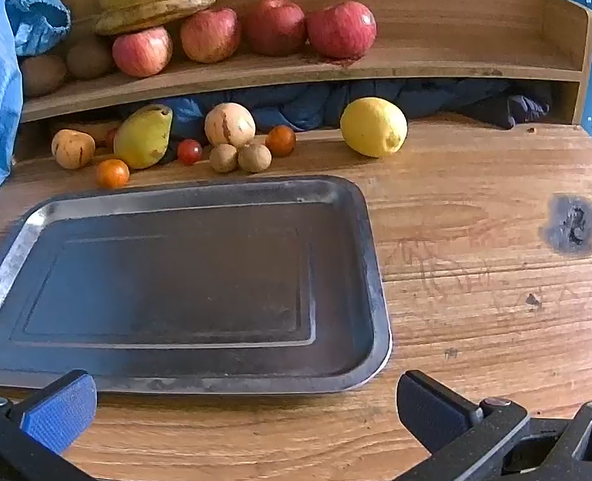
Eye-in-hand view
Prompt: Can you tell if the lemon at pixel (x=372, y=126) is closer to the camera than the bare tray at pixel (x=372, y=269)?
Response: Nope

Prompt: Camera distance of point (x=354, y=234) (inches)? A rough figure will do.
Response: Maybe 13 inches.

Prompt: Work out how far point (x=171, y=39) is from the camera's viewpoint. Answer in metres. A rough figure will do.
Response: It's roughly 0.46 metres from the lens.

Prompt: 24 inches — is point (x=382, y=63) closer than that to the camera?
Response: Yep

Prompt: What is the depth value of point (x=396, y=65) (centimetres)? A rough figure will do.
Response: 43 centimetres from the camera.

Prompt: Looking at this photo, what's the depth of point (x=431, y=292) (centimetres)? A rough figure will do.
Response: The depth is 30 centimetres.

